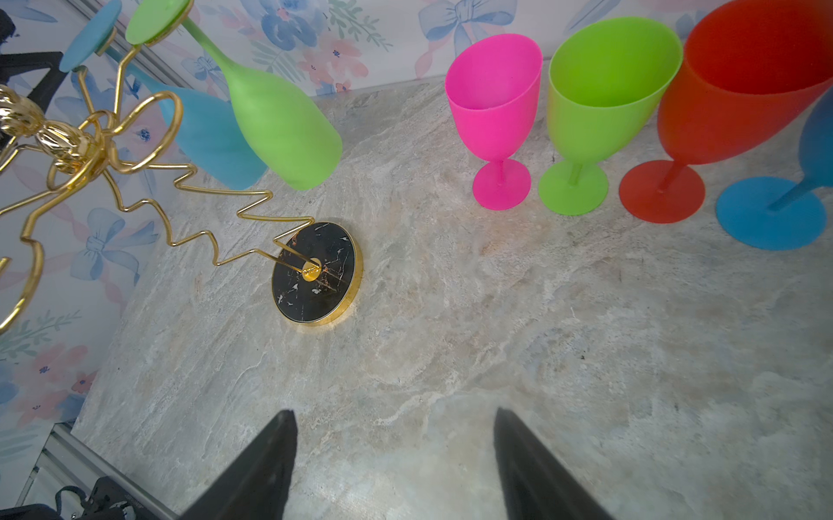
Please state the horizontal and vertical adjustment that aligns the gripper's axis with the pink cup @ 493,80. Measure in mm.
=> 104 mm right and 107 mm up
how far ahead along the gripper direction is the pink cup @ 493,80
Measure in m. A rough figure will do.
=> 0.28 m
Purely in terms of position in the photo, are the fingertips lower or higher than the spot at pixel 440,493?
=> higher
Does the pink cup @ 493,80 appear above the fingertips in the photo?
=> yes
